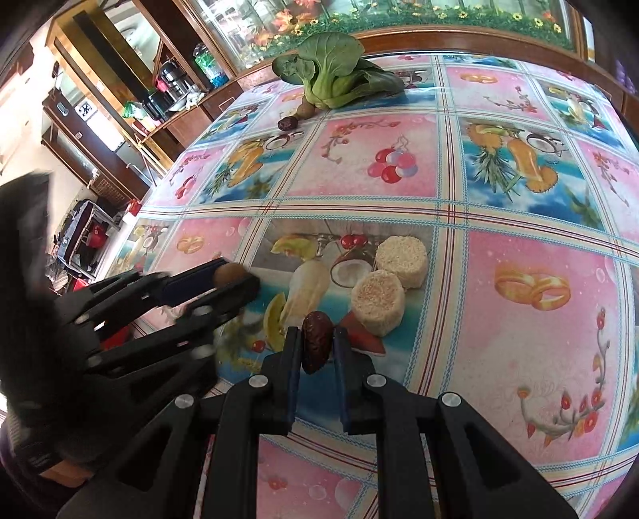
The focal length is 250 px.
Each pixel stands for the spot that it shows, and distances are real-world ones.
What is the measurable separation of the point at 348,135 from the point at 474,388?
22.3 centimetres

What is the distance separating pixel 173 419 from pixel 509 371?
0.136m

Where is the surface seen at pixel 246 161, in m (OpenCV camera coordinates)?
(-0.082, -0.126, 0.259)

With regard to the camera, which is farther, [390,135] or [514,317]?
[390,135]

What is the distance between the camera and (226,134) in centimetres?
34.2

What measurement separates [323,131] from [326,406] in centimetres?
24.5

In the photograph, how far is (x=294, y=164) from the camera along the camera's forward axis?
21.5 cm

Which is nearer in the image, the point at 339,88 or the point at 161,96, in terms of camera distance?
the point at 339,88

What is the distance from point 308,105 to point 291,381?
0.292 m

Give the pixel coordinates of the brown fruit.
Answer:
[229, 275]

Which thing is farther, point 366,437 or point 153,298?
point 153,298

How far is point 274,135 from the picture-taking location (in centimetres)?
26.6

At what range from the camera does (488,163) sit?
136 millimetres

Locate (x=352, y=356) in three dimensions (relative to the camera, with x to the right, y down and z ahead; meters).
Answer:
(0.014, 0.034, 0.091)

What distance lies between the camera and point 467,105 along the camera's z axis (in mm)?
175

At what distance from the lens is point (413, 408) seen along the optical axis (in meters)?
0.062

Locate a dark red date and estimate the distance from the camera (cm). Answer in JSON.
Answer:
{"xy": [315, 345], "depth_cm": 11.1}

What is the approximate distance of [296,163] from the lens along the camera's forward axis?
0.707 ft

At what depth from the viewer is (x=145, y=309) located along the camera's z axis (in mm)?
119
